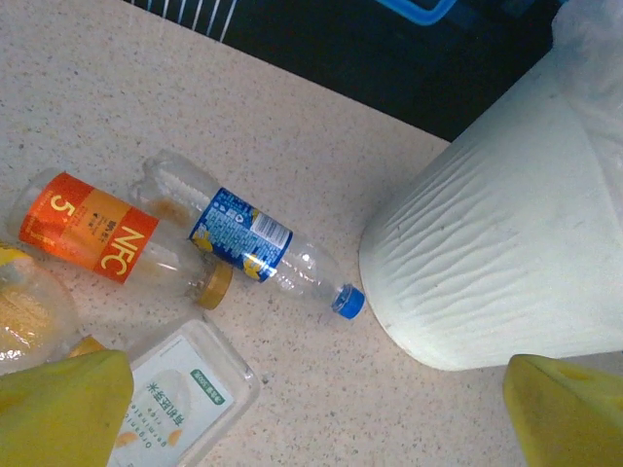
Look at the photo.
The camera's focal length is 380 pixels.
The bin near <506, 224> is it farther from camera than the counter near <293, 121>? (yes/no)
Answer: No.
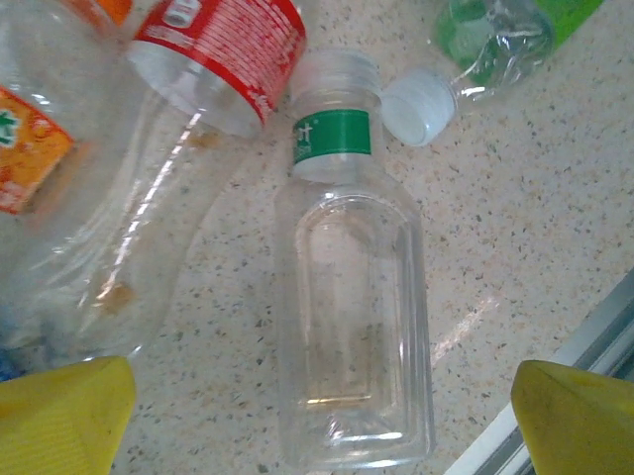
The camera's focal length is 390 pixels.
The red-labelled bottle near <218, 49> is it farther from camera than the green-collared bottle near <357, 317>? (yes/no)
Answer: No.
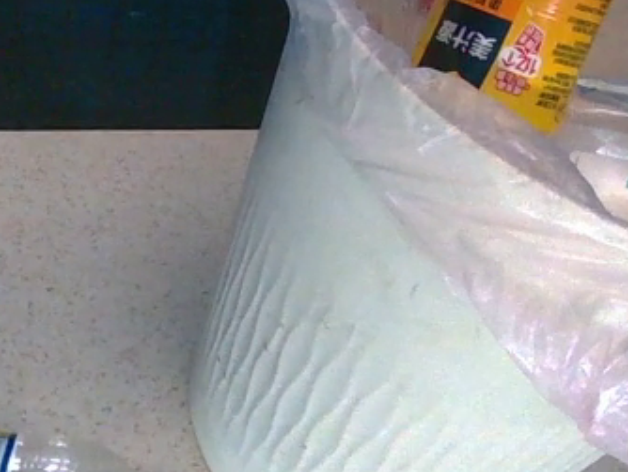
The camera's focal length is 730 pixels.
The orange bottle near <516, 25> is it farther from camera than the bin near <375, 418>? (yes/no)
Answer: No.
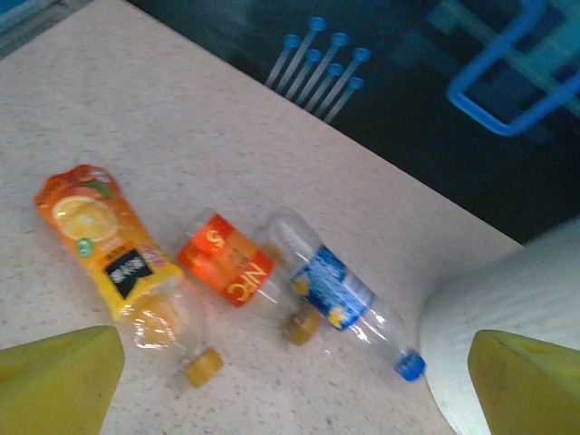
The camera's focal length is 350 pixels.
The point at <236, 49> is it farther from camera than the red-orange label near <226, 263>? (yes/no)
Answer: Yes.
